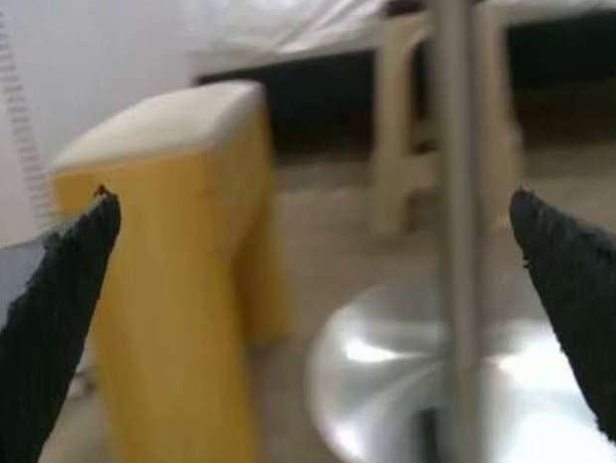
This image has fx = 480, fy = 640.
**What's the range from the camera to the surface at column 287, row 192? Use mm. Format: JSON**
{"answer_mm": 1687}

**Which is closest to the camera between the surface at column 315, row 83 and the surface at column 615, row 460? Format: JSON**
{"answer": "surface at column 615, row 460"}

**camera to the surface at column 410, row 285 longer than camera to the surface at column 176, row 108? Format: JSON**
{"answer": true}

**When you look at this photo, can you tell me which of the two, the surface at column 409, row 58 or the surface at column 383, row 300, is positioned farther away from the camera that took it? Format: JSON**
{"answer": "surface at column 409, row 58"}

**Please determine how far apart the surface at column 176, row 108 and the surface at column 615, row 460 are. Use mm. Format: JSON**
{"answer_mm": 684}

